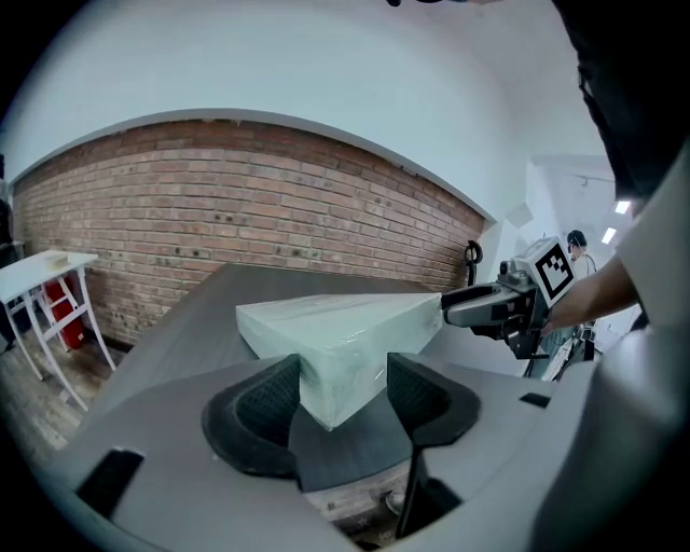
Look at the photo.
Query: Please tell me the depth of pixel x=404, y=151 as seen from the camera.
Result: 67.1 centimeters
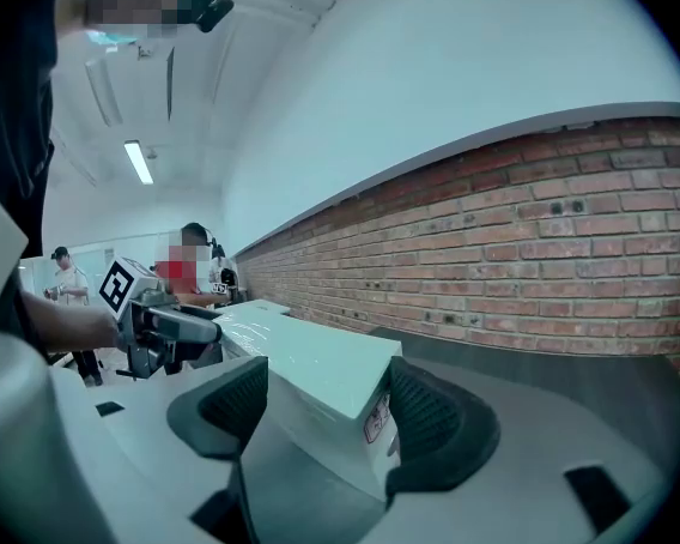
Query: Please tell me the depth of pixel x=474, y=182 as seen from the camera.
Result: 50.5 centimeters
